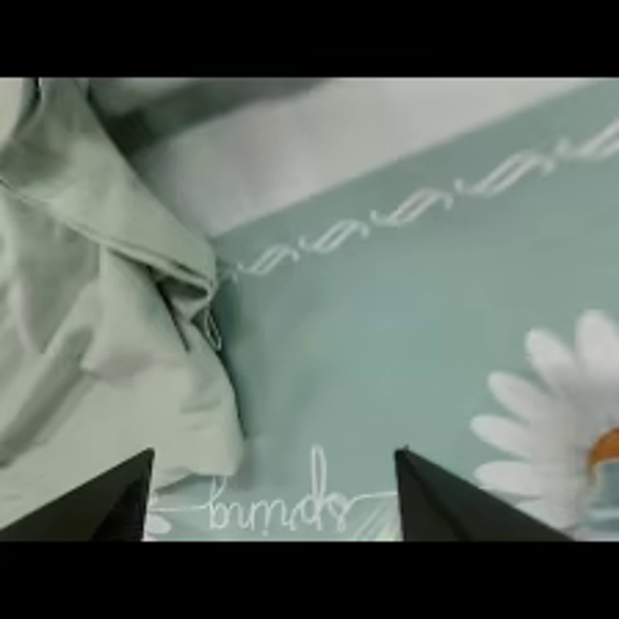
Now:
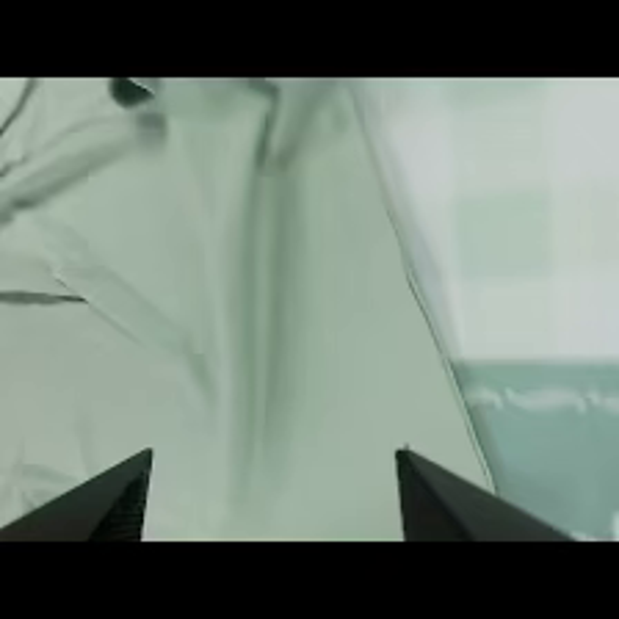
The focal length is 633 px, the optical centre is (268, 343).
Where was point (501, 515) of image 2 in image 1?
on the gripper
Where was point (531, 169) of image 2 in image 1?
out of view
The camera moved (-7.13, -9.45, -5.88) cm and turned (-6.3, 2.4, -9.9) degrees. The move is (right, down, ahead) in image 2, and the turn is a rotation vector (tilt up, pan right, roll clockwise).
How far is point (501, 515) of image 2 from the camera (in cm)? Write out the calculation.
Match in image 1: it moves with the camera, so can't triangulate
Depth by eye: about 14.4 cm
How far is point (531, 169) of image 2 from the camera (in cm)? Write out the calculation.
Match in image 1: out of view, so can't triangulate
Depth by eye: about 27.0 cm
